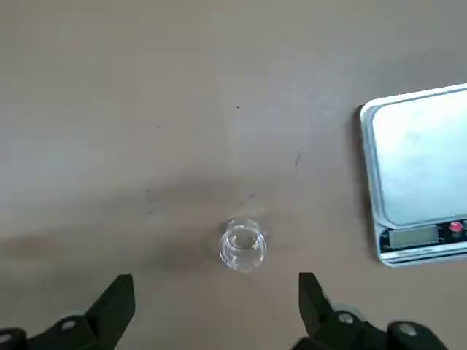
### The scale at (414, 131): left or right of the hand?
Right.

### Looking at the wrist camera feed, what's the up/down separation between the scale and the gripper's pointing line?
8.6 centimetres up.

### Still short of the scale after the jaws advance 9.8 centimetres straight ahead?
Yes.

